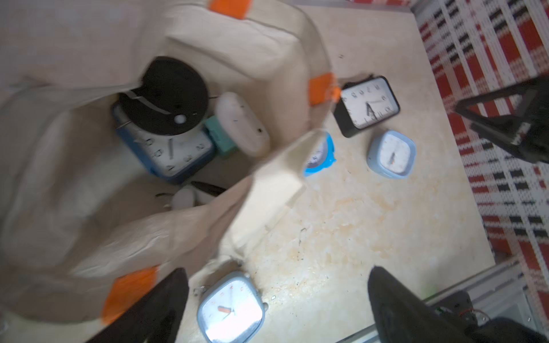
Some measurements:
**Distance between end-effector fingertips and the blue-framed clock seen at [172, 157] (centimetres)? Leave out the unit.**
29.0

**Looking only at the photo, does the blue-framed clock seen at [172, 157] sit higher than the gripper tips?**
yes

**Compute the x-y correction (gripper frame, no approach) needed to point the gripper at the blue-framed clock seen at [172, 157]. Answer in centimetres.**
17.3 left, 3.8 down

